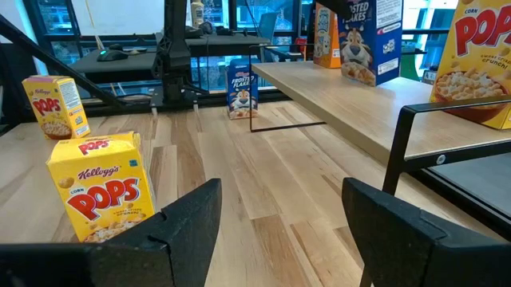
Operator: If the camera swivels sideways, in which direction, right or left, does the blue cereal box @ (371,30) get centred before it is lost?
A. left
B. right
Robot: B
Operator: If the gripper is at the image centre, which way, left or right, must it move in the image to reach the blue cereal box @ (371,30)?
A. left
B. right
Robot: B
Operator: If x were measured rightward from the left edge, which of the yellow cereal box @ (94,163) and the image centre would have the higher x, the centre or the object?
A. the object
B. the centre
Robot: B
